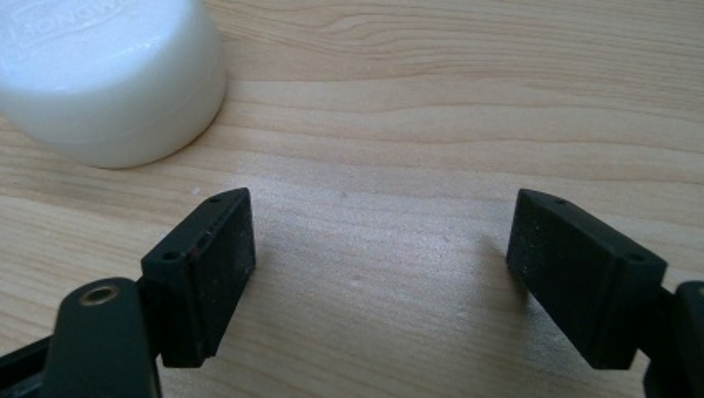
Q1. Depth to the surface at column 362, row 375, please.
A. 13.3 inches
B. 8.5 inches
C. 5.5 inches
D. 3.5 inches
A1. D. 3.5 inches

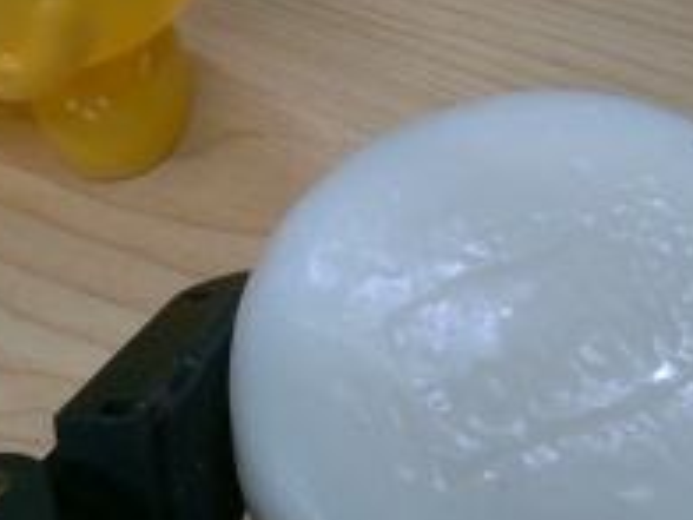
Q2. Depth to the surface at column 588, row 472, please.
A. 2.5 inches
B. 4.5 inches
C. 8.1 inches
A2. A. 2.5 inches

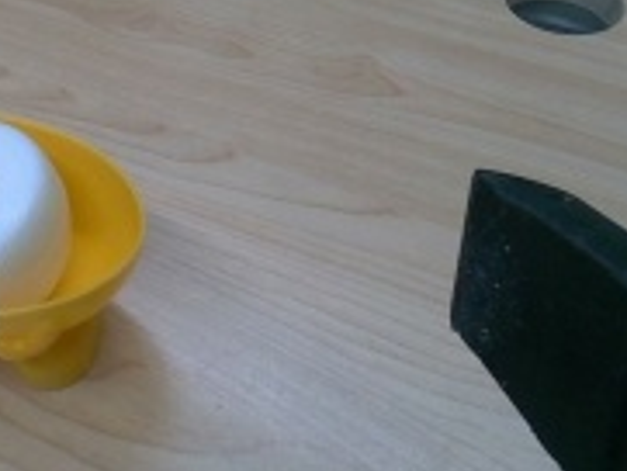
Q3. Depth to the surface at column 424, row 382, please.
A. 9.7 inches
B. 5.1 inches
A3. A. 9.7 inches

